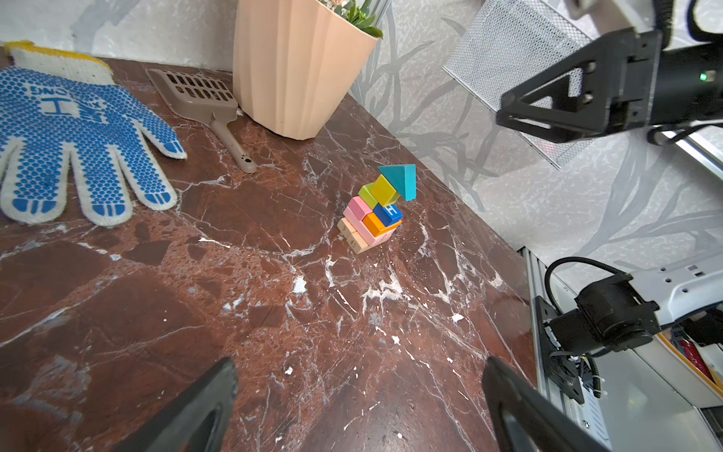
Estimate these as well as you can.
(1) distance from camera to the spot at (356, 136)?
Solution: 23.3 inches
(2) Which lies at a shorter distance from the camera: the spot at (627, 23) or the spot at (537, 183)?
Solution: the spot at (627, 23)
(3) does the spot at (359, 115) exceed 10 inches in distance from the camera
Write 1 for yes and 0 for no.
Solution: 1
